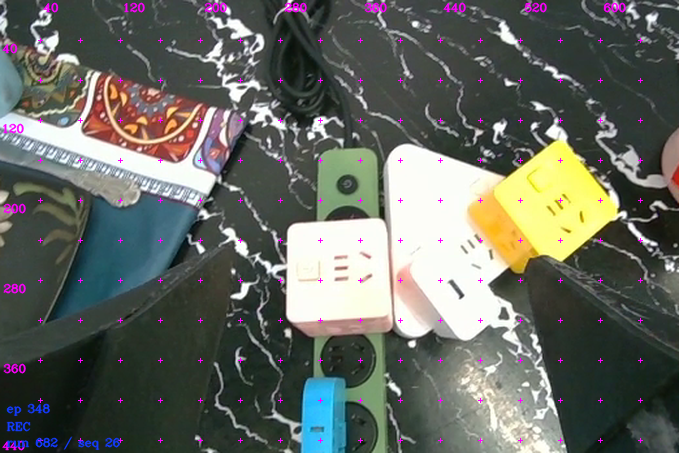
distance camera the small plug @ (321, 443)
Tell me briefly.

It's roughly 25.9 cm from the lens.

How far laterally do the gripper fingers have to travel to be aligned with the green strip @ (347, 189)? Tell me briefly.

Something like 2.9 cm left.

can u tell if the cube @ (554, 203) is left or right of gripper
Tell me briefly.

That's right.

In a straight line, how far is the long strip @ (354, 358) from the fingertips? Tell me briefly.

The gap is 20.1 cm.

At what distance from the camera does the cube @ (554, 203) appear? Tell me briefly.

About 30.5 cm.

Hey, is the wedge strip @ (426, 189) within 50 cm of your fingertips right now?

Yes.

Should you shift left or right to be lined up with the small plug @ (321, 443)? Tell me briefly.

The answer is left.

